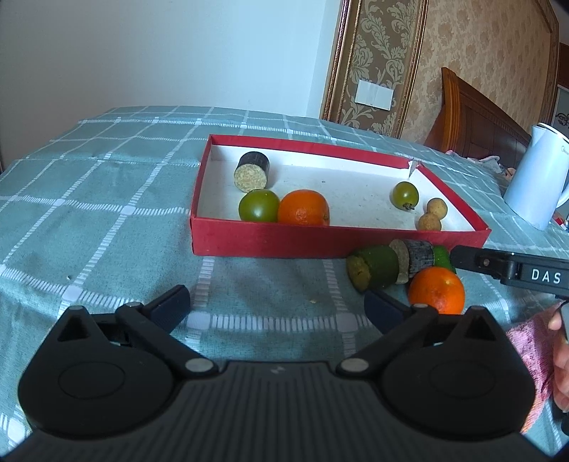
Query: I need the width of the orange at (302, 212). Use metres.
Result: 0.037 metres
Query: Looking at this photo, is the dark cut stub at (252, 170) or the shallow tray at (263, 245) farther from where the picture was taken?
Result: the dark cut stub
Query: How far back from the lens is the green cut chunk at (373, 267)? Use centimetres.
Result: 16.7 centimetres
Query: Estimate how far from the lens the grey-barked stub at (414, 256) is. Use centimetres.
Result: 17.7 centimetres
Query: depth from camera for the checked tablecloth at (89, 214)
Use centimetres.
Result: 20.2 centimetres
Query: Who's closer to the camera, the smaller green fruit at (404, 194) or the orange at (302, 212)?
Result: the orange
